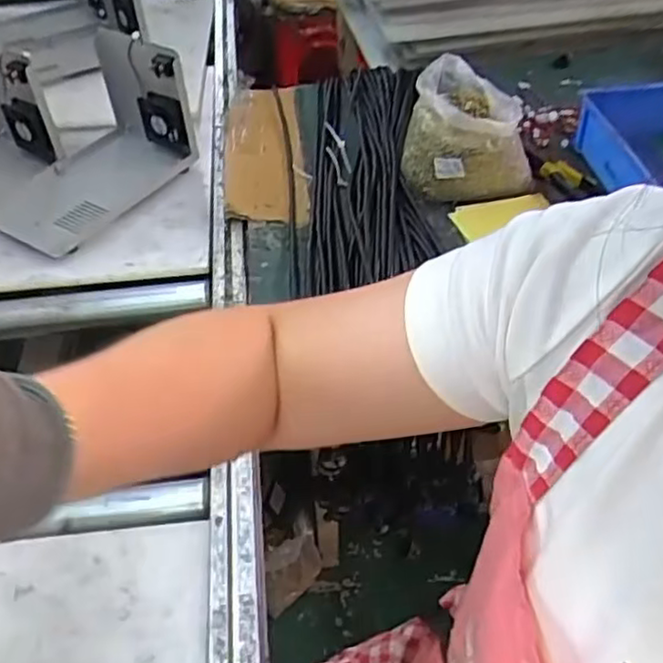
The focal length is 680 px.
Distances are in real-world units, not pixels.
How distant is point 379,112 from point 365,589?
2.931 feet

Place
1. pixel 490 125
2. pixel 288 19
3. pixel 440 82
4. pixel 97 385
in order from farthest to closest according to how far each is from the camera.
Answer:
pixel 288 19 > pixel 440 82 > pixel 490 125 > pixel 97 385

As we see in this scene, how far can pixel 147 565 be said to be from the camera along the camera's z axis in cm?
59.6

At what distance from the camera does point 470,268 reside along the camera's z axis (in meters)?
0.318

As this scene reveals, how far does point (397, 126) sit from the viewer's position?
1.123 metres

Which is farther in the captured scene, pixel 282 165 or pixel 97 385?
pixel 282 165

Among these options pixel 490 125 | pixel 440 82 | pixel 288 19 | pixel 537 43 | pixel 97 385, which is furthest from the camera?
pixel 288 19

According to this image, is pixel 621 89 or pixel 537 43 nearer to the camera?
pixel 621 89

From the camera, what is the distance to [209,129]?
43.79 inches

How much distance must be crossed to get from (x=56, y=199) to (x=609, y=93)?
2.722 ft

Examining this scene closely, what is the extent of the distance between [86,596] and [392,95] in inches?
35.81

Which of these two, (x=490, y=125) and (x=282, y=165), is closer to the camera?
(x=490, y=125)

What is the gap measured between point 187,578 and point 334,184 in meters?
0.611

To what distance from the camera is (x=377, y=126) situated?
112.0cm

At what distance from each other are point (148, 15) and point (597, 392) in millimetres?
1383

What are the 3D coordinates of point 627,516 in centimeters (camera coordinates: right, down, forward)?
(10.9, 6.8, 25.2)

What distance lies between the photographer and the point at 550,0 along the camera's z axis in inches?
48.08

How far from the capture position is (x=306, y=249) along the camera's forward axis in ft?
3.002

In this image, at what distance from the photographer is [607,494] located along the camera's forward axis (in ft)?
0.850

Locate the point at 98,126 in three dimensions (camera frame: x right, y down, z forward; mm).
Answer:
(-395, -349, 1163)

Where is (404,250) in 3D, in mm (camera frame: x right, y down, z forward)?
(93, -103, 873)

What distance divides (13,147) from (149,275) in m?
0.361

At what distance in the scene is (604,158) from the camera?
3.193ft
